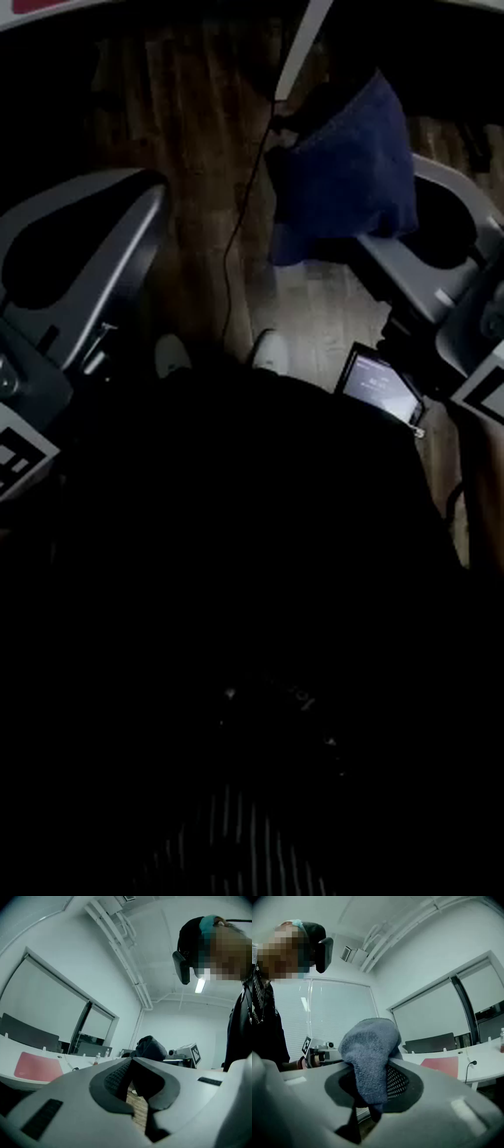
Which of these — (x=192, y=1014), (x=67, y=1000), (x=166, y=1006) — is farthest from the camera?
(x=166, y=1006)

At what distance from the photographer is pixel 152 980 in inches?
91.63

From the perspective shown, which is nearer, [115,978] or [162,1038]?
[115,978]

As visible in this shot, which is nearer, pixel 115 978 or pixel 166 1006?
pixel 115 978

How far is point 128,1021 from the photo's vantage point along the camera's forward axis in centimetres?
236.1

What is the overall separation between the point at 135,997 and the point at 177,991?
5.234ft

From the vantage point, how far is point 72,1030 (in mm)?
1229

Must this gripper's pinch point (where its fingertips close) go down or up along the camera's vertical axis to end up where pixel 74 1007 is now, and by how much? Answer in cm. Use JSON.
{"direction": "up", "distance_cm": 30.7}

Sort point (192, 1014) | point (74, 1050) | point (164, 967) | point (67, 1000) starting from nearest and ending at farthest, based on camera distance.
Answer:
point (67, 1000) < point (74, 1050) < point (164, 967) < point (192, 1014)

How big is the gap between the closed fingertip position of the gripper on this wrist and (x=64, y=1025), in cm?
147.3

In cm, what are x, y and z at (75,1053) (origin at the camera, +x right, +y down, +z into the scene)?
(-103.3, 63.8, 128.9)

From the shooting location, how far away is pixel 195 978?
1.452 metres

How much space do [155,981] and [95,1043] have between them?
2.713 meters

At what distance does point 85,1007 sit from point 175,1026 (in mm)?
2626

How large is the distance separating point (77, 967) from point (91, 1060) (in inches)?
66.43

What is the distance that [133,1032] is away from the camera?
8.802 ft

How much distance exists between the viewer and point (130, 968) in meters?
1.654

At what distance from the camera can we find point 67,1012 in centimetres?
113.0

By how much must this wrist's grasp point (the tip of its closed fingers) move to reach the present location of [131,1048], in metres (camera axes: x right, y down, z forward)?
(0.163, 0.904, 2.440)

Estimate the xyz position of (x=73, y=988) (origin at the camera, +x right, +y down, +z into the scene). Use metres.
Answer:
(-0.970, -0.600, 1.142)

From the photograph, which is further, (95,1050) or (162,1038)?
(162,1038)

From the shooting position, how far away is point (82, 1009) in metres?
1.354

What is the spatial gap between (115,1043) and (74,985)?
1620 mm

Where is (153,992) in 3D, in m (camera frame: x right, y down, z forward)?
(1.099, -1.216, 2.776)

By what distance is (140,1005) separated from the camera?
116.35 inches

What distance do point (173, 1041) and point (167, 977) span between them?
6.797 feet

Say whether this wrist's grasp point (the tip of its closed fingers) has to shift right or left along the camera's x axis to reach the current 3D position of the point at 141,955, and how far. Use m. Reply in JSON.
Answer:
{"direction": "right", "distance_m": 0.414}
